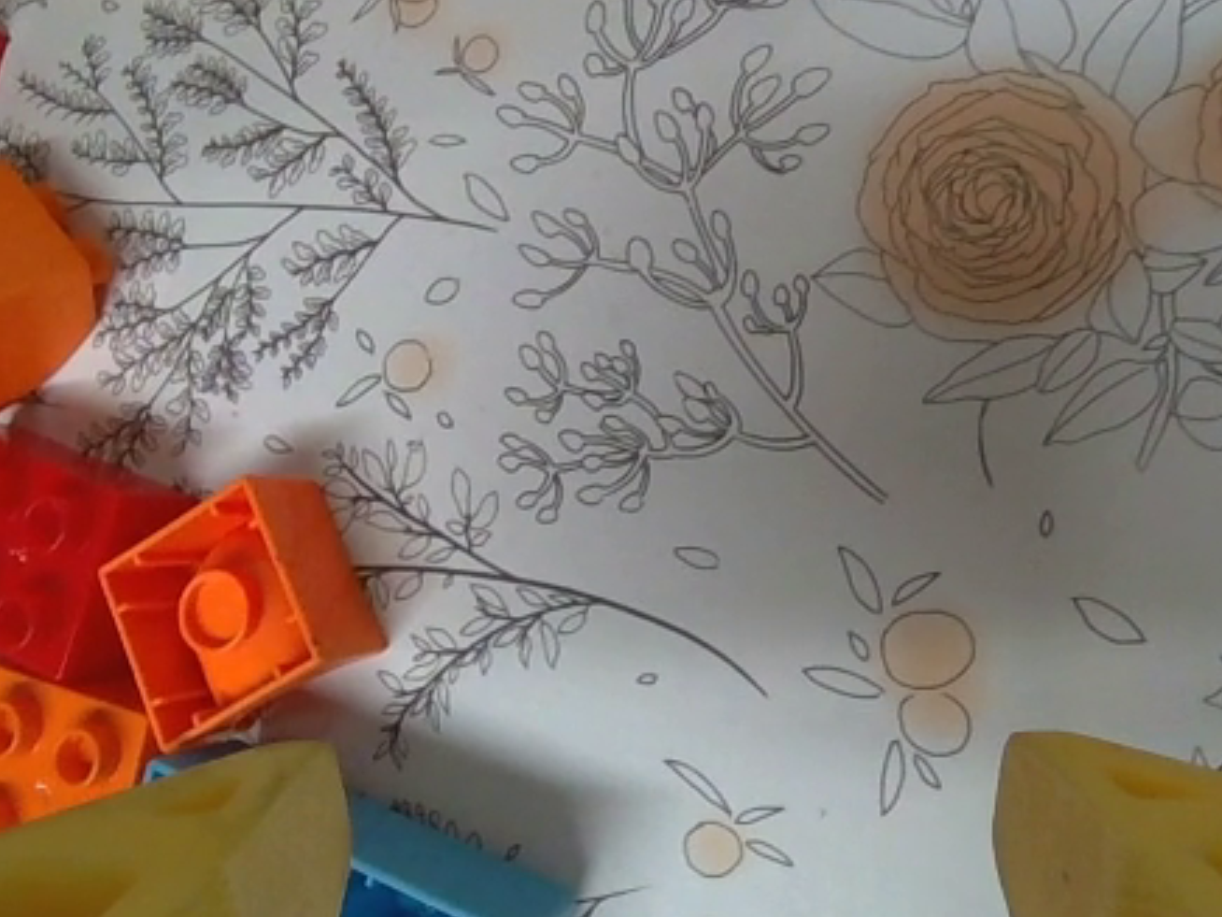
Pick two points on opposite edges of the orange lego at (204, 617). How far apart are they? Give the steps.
Physical span ≈ 3.5 cm
Endpoints: (129, 652), (342, 553)
Apparent span = √((342 - 129)² + (652 - 553)²) = 235 px
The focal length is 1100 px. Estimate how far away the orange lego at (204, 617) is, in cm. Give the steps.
Depth = focal length × physical span / apparent span = 1100 × 3.5 / 235 = 16.4 cm
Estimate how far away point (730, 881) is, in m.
0.16
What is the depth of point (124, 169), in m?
0.21
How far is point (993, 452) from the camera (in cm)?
15.4
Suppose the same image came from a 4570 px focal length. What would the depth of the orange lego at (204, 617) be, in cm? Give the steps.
Depth = focal length × physical span / apparent span = 4570 × 3.5 / 235 = 68.1 cm
